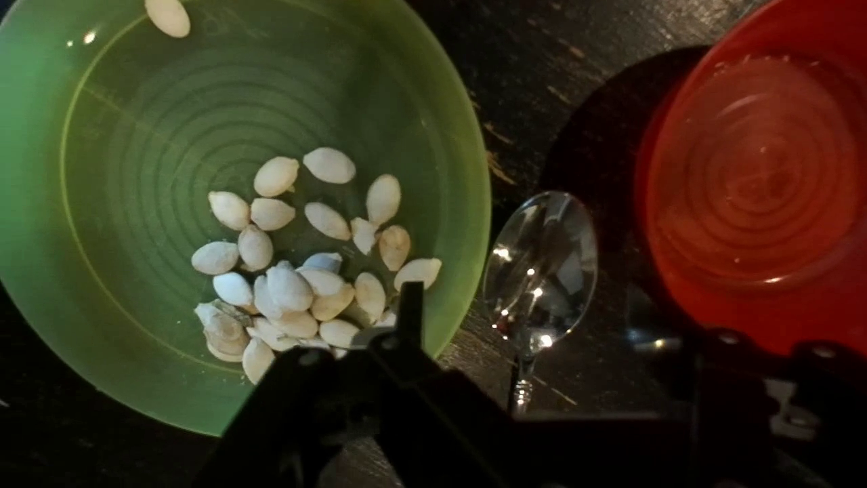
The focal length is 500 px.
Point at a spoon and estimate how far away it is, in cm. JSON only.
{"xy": [543, 268], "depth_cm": 18.3}
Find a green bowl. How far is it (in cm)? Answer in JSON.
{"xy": [149, 116], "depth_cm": 18.9}
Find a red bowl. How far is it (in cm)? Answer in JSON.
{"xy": [750, 177], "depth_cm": 18.7}
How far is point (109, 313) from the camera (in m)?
0.204
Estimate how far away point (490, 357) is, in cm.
21.2
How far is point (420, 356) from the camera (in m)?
0.115
